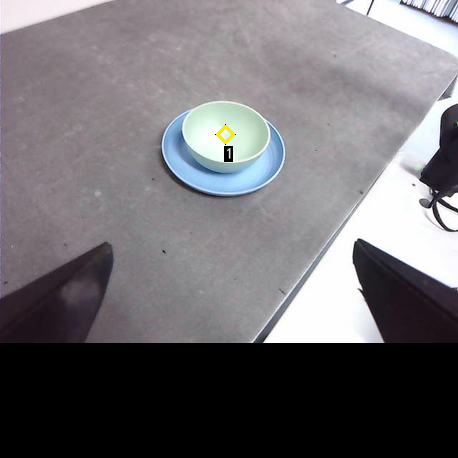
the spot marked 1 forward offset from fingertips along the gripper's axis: 44.1 centimeters.
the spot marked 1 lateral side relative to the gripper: Left.
